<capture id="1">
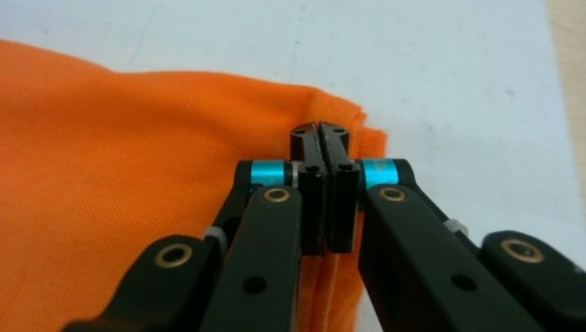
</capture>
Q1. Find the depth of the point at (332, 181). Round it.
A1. Looks like 3 in.

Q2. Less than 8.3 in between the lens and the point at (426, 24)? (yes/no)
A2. yes

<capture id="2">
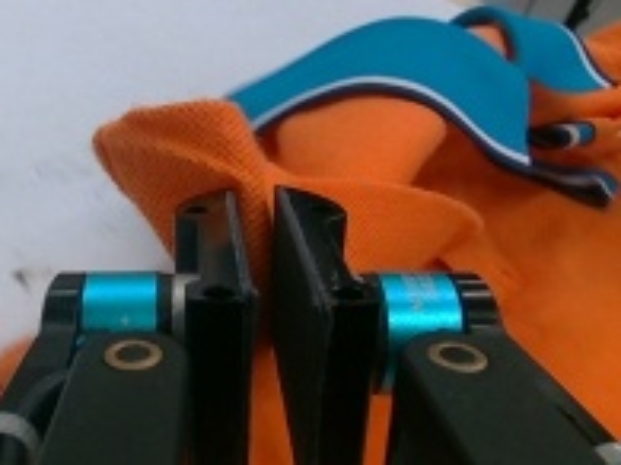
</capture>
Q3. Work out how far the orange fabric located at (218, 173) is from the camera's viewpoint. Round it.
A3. I'd estimate 5 in.

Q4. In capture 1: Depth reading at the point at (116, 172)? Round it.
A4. Approximately 4 in.

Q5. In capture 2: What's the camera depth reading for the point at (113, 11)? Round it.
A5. Roughly 15 in.

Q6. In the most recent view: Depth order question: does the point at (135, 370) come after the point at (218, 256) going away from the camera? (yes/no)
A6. no

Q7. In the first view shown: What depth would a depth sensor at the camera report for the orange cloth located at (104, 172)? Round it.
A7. 4 in or so.

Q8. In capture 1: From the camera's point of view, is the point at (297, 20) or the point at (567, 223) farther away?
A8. I'd go with the point at (297, 20).

